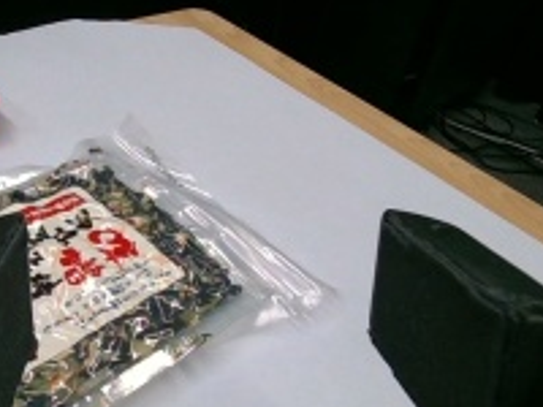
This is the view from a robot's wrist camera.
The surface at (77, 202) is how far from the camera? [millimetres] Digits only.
345
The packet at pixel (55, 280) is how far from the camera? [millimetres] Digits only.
293
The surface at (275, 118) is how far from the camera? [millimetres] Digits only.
501
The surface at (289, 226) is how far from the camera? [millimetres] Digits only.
394
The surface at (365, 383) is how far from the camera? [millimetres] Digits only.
311
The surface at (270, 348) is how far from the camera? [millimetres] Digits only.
313
